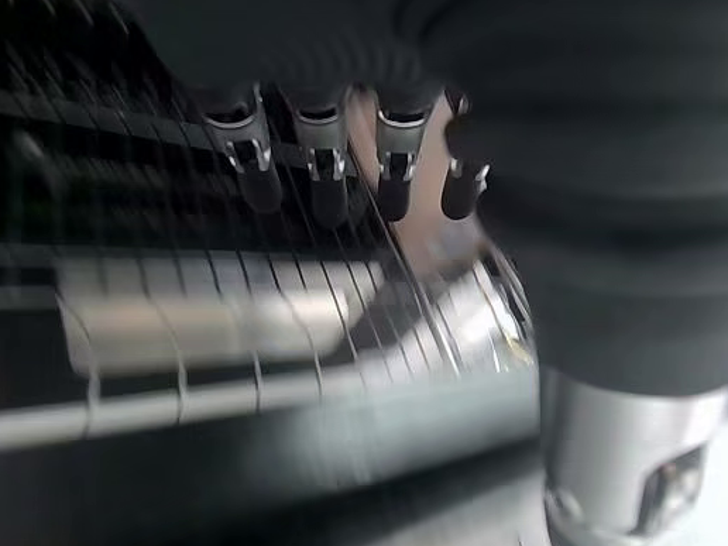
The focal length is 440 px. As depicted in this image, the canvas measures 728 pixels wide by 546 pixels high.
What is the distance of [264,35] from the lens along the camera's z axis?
68 mm

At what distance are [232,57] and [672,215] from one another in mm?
67

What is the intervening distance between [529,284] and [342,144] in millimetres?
105

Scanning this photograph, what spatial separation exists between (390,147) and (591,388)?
0.107 m

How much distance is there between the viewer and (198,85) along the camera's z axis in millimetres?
82

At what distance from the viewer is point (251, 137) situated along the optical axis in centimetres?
13.2

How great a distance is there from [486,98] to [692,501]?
0.084m

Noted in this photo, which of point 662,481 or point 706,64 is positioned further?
point 662,481

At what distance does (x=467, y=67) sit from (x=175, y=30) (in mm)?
45

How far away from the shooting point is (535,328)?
0.072 metres

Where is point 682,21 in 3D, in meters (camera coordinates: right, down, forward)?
(0.029, -0.023, 0.041)

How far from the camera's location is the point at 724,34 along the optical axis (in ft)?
0.130

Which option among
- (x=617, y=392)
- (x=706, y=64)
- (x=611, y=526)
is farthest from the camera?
(x=611, y=526)

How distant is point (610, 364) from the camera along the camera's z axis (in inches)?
2.47

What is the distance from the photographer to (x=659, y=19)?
4.1 centimetres

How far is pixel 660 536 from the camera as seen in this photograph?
0.279 feet

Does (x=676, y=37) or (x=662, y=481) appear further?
(x=662, y=481)

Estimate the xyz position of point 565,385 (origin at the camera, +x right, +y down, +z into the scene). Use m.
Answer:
(0.034, 0.019, 0.072)

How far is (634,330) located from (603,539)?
0.062 m

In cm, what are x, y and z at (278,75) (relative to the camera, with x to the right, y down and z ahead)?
(-1.4, -3.2, 7.7)

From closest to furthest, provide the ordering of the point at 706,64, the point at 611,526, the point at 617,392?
the point at 706,64, the point at 617,392, the point at 611,526

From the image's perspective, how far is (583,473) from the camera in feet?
0.267

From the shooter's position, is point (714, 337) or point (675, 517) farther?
point (675, 517)
